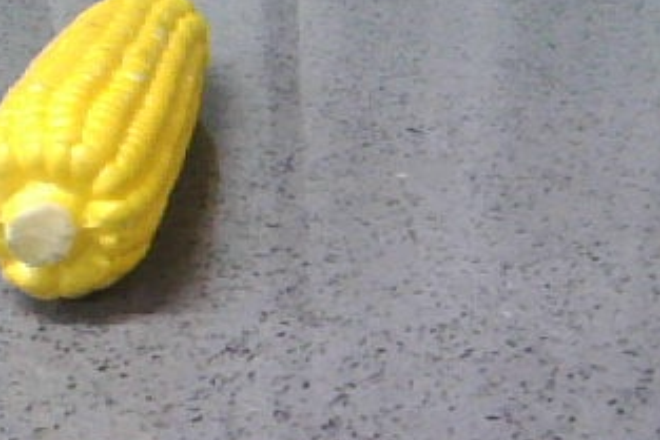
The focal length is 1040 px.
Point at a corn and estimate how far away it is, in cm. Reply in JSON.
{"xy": [79, 158], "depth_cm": 23.5}
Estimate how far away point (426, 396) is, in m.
0.23
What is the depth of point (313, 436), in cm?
21.9
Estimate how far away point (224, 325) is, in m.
0.26
